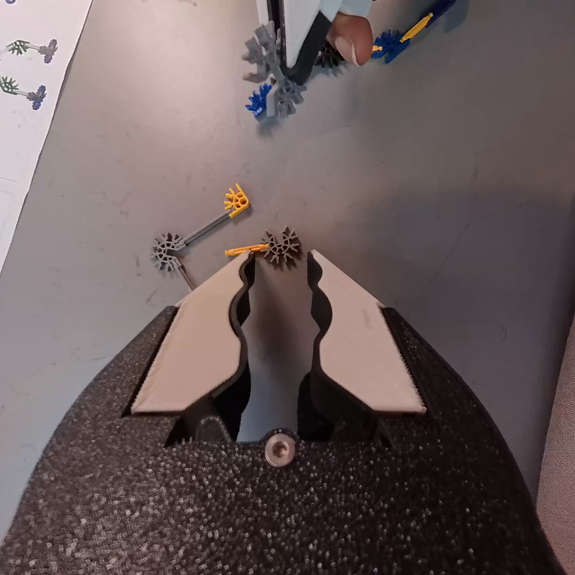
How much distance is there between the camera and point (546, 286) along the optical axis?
151mm

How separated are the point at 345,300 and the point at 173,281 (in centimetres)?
10.7

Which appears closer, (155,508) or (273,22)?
(155,508)

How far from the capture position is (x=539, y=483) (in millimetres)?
138

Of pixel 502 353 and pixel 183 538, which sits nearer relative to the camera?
pixel 183 538

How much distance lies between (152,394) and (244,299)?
4.8 centimetres

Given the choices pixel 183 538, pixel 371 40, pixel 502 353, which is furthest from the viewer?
pixel 502 353

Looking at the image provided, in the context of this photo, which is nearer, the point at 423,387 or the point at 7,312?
the point at 423,387

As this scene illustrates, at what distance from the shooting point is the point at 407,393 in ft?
0.22

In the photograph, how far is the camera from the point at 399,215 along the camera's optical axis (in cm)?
15.5

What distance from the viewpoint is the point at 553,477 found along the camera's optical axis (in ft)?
0.42

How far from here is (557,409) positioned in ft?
0.45

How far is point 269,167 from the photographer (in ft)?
0.52

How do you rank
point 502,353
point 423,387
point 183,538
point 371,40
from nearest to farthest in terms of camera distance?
point 183,538 → point 423,387 → point 371,40 → point 502,353

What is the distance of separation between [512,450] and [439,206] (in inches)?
5.52

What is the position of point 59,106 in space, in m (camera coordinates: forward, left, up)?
(0.162, 0.142, 0.113)

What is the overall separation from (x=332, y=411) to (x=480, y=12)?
0.786 feet

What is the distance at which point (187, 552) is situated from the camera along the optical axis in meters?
0.04

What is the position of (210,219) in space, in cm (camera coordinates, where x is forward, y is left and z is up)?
(15.7, 4.6, 4.1)

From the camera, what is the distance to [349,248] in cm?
15.5

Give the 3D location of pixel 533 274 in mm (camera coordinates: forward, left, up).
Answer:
(151, -138, 8)

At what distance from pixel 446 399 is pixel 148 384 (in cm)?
7.5

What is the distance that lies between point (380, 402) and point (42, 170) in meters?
0.22
